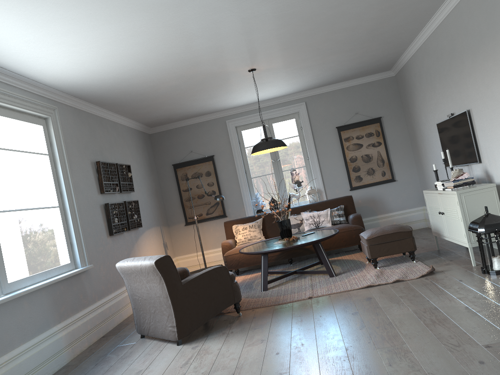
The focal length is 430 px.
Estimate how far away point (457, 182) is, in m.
4.623
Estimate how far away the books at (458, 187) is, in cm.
464.4
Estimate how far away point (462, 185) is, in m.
4.622
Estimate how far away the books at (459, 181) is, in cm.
463.7
